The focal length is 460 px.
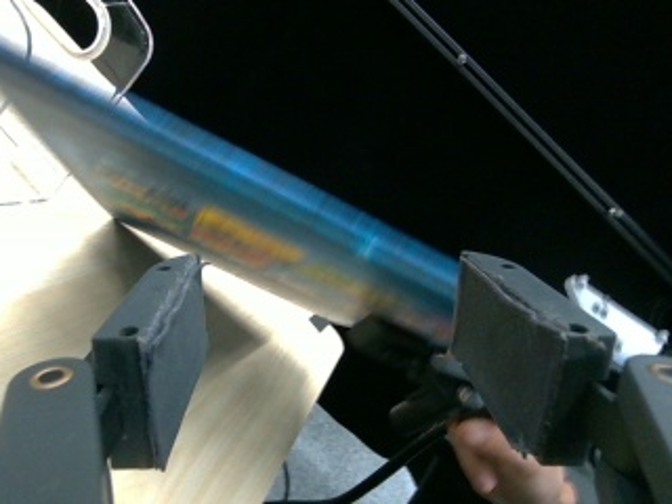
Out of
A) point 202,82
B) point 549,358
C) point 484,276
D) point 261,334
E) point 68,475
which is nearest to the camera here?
point 68,475

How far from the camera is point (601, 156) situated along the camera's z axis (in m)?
0.924

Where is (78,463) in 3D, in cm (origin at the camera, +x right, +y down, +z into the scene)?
(-2.9, 2.4, 4.8)

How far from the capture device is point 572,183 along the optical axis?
942 millimetres

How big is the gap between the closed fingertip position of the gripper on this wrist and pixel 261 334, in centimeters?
32.0

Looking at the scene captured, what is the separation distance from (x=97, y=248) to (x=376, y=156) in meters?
0.749

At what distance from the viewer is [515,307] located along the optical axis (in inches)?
3.32

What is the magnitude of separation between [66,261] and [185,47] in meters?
0.834

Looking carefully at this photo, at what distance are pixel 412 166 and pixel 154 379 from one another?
962mm

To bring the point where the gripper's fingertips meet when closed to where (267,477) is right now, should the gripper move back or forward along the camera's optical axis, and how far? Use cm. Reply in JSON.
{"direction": "forward", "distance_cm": 18.9}

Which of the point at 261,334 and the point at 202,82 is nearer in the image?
the point at 261,334

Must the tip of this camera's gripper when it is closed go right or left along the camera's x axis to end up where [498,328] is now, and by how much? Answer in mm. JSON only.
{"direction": "right", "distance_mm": 31}

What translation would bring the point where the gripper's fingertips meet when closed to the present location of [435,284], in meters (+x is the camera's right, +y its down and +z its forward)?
(0.049, 0.009, 0.118)

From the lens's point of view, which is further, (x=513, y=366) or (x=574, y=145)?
(x=574, y=145)

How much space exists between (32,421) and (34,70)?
0.612 feet

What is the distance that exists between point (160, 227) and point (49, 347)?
112 millimetres

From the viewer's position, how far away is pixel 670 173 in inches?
35.81

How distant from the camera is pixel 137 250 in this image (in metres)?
0.360

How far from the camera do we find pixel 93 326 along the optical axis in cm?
27.5

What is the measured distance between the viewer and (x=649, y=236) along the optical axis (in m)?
0.946

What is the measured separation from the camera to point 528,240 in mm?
994

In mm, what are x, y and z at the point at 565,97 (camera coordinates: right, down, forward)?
(435, -294, 905)

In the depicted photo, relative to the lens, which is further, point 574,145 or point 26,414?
point 574,145

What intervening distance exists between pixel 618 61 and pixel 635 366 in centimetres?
99.9

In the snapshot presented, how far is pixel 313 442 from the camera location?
1.422m

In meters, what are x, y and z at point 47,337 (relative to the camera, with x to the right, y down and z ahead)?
(-0.164, 0.048, 0.244)

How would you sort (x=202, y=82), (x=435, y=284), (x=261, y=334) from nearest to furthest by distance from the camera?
(x=435, y=284) < (x=261, y=334) < (x=202, y=82)
